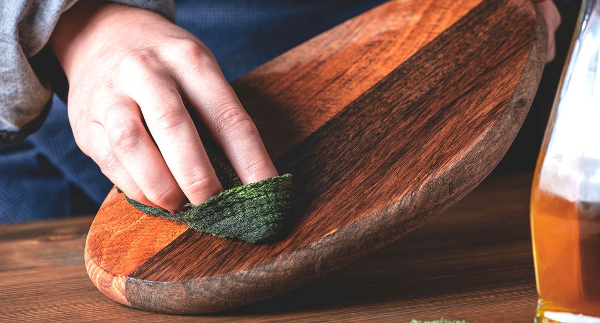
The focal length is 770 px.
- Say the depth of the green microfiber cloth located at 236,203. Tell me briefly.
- The green microfiber cloth located at 236,203 sits about 46.4 centimeters away.
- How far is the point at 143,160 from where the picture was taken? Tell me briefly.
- Maybe 47.3 centimeters.
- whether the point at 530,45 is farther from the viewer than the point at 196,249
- Yep
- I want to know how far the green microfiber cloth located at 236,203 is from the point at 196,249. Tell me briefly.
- 3.8 centimeters or so.
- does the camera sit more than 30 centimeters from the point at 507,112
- Yep
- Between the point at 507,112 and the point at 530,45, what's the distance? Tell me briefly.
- 10.5 centimeters or so.
